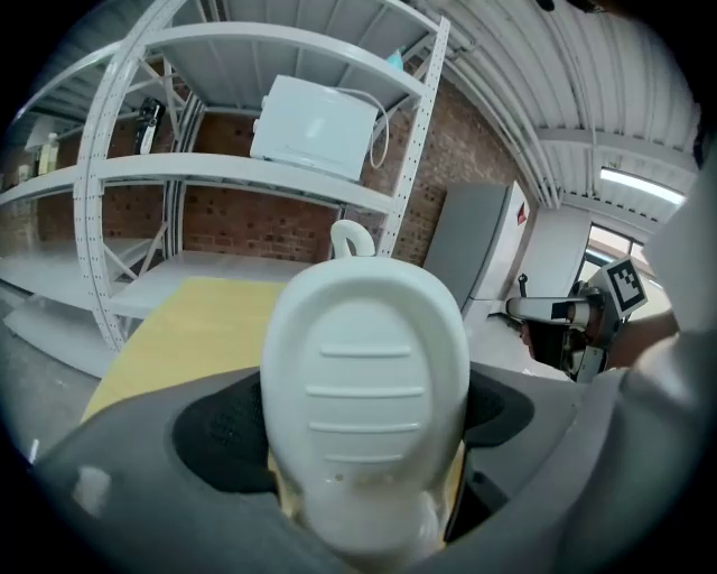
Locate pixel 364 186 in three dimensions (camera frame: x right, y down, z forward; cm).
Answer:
(3.2, -63.1, 103.4)

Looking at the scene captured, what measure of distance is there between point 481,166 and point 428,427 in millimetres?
2164

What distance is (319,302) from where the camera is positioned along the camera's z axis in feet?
0.251

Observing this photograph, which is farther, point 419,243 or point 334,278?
point 419,243

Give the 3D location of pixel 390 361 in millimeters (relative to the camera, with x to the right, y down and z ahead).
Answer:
(14, 38, 75)

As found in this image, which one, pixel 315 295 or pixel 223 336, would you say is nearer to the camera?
pixel 315 295

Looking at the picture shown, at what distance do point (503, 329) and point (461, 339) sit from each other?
10.935 ft

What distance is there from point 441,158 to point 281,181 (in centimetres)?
142.2

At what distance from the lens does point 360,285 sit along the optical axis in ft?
0.251

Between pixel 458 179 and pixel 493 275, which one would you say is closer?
pixel 493 275

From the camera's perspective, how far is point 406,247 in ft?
4.490

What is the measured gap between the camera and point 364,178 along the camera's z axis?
3.327 feet

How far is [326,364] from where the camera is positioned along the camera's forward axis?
75mm

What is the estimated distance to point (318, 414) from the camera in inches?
2.76

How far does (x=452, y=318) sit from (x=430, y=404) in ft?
0.148

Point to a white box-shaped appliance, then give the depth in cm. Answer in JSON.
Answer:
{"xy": [316, 127], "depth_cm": 32.5}

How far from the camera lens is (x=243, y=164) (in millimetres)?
288

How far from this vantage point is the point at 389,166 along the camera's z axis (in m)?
1.033

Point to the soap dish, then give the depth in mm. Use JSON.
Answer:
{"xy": [364, 382], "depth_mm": 73}
